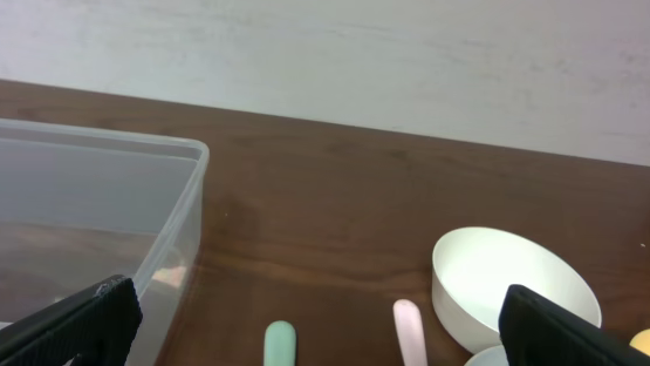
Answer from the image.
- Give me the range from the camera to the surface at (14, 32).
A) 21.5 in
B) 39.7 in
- A) 21.5 in
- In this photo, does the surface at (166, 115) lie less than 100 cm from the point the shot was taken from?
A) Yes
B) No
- A) Yes
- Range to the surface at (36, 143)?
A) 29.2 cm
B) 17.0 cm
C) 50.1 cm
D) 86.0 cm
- A) 29.2 cm
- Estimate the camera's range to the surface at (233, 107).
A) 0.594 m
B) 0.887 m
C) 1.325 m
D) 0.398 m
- A) 0.594 m
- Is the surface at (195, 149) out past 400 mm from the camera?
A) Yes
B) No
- B) No
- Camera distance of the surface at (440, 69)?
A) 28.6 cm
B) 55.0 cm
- B) 55.0 cm
